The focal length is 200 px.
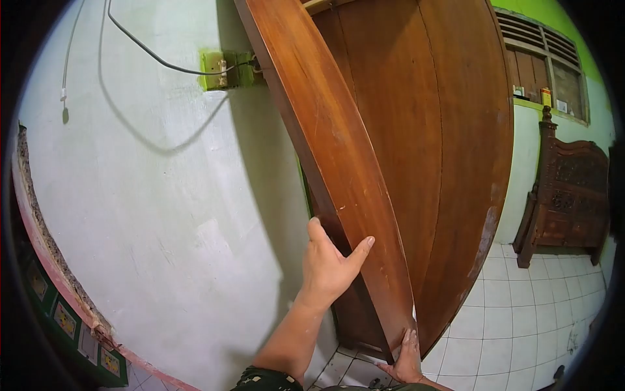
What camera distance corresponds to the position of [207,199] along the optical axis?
347 millimetres

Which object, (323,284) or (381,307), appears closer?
(323,284)

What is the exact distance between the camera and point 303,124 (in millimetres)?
259

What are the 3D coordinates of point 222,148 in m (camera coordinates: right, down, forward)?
(-0.187, -0.087, 0.365)

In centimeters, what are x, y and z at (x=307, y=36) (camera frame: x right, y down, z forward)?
(-1.5, -28.8, 28.9)

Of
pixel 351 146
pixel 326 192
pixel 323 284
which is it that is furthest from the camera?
pixel 351 146

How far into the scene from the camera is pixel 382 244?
13.77 inches

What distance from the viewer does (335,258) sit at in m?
0.27

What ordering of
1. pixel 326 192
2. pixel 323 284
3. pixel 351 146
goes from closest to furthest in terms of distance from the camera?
pixel 323 284 → pixel 326 192 → pixel 351 146

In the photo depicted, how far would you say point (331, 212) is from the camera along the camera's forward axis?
0.951ft

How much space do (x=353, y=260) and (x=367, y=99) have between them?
1.045ft

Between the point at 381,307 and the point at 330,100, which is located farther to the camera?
the point at 381,307

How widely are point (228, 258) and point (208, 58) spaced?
16.41 inches

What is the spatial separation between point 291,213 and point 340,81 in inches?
14.40

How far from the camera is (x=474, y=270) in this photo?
0.38 meters

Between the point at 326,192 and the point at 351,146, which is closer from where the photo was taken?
the point at 326,192

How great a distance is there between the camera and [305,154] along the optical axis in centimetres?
27.2

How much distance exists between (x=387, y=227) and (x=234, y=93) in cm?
41.7

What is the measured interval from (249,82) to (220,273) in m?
0.42

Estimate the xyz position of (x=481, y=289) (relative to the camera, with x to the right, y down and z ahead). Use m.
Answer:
(1.329, 0.786, 1.052)

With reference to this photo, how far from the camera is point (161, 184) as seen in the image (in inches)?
10.48

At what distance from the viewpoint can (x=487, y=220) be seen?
31.7 centimetres

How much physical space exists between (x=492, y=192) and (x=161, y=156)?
62.5 centimetres
